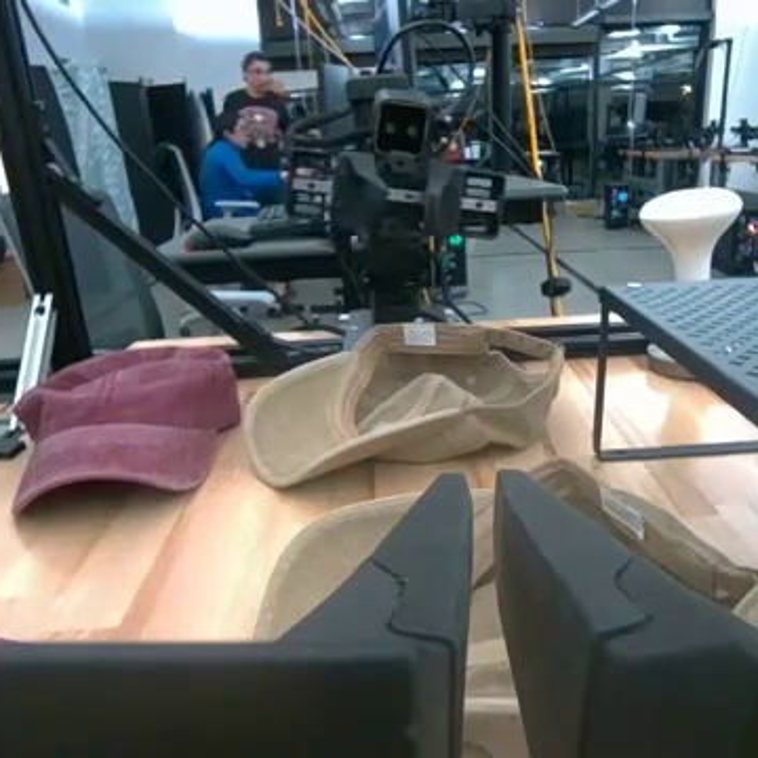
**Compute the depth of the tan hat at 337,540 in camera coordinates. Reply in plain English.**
I'd say 375 mm.

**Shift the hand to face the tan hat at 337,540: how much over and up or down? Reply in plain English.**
Jog 57 mm left and 157 mm down.

